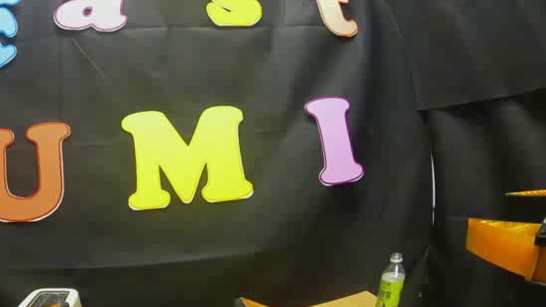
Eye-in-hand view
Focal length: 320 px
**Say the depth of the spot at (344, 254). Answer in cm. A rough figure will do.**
around 94 centimetres

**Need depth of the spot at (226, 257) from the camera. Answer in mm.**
around 799 millimetres

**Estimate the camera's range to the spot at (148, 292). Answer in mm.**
around 703 millimetres

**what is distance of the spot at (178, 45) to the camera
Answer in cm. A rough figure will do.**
around 82 centimetres

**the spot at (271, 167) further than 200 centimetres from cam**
no

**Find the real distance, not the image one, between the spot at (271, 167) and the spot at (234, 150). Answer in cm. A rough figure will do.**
around 12 centimetres

